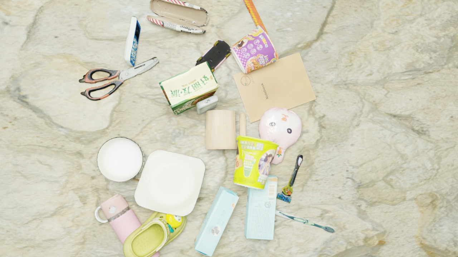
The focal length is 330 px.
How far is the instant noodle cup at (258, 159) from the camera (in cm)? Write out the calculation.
Endpoints: (259, 138), (249, 187)
Actual size ≈ 12.8 cm
Size in pixels = √((259 - 249)² + (187 - 138)²) = 50 px
Distance from the camera = focal length × actual size / size in pixels = 330 × 12.8 / 50 = 84.5 cm
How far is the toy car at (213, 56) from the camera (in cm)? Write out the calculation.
Endpoints: (195, 65), (222, 40)
Actual size ≈ 10.3 cm
Size in pixels = √((222 - 195)² + (65 - 40)²) = 37 px
Distance from the camera = focal length × actual size / size in pixels = 330 × 10.3 / 37 = 91.9 cm
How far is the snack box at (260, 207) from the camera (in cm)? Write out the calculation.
Endpoints: (269, 174), (264, 239)
Actual size ≈ 17.9 cm
Size in pixels = √((269 - 264)² + (239 - 174)²) = 65 px
Distance from the camera = focal length × actual size / size in pixels = 330 × 17.9 / 65 = 90.9 cm
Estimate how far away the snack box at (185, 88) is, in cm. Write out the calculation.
Endpoints: (166, 98), (214, 76)
Actual size ≈ 12.9 cm
Size in pixels = √((214 - 166)² + (98 - 76)²) = 53 px
Distance from the camera = focal length × actual size / size in pixels = 330 × 12.9 / 53 = 80.3 cm
